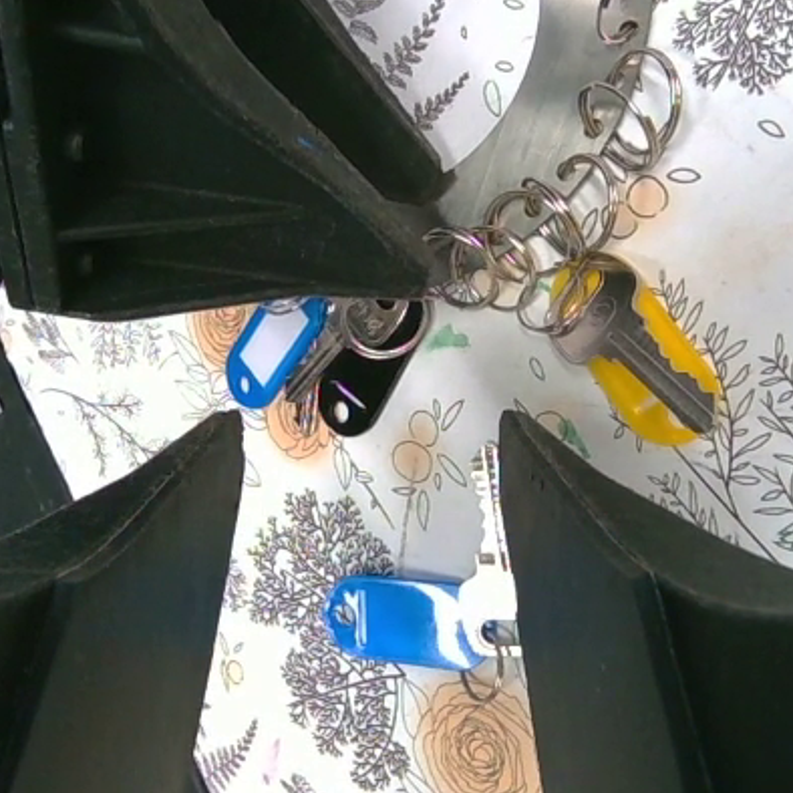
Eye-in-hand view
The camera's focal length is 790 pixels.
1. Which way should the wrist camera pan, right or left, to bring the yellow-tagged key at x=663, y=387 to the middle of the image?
right
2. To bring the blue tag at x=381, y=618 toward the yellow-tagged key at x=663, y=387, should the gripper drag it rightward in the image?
yes
